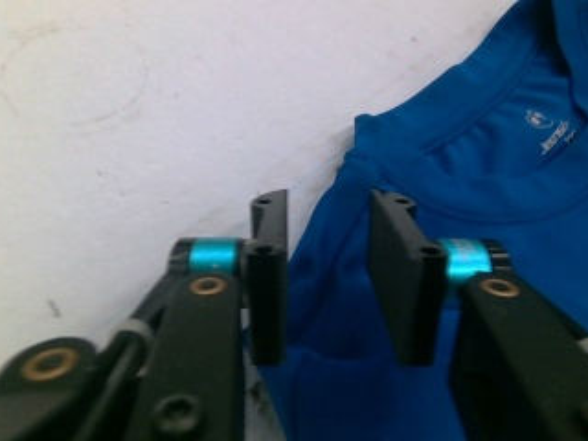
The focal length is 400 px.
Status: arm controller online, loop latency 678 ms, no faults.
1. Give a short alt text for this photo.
Black gripper over a blue shirt
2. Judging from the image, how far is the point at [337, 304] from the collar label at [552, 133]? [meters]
0.12 metres
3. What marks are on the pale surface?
It has a faint ring-shaped stain and some small dark specks and smudges.
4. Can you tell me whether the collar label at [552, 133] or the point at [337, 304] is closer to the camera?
the point at [337, 304]
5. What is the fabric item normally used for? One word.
Wearing
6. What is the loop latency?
678 ms
